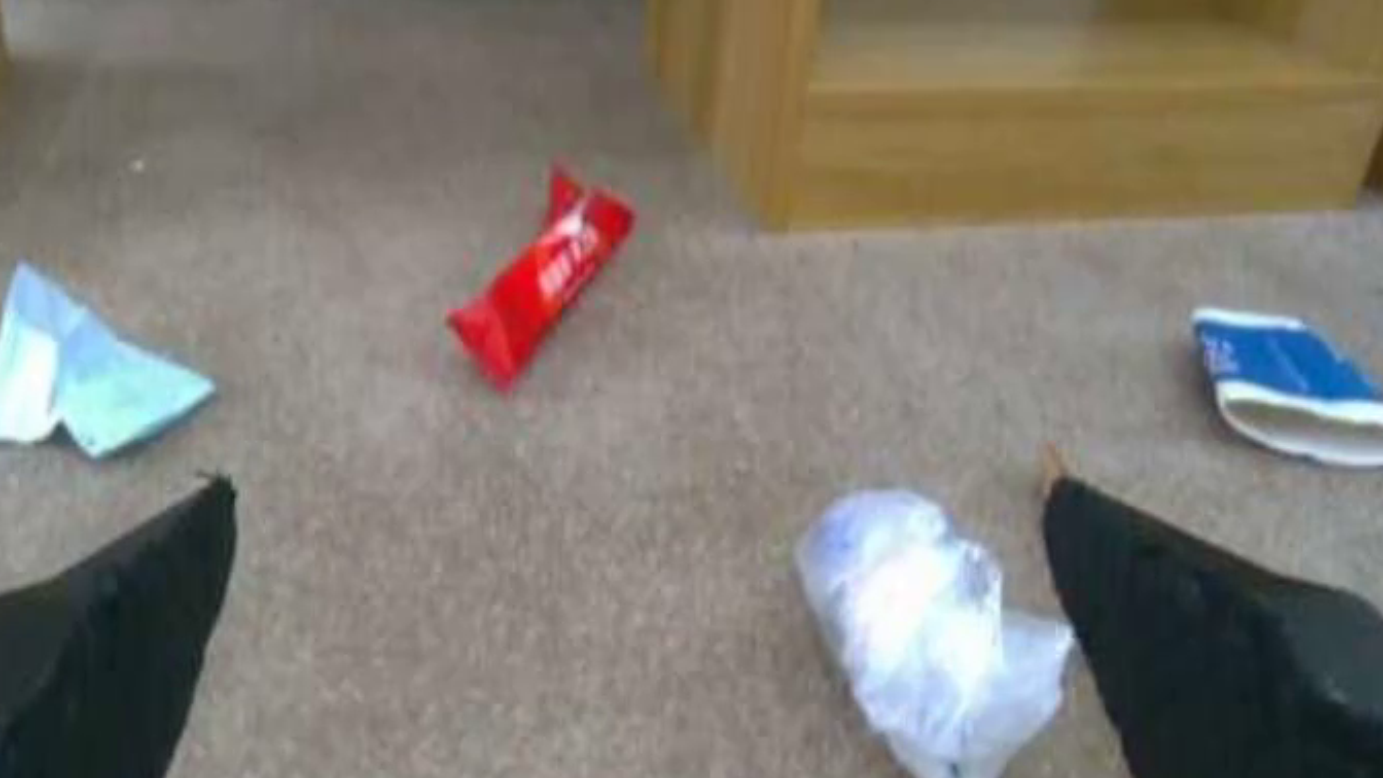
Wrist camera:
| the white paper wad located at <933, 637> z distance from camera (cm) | 40.5 |
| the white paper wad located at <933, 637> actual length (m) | 0.127 |
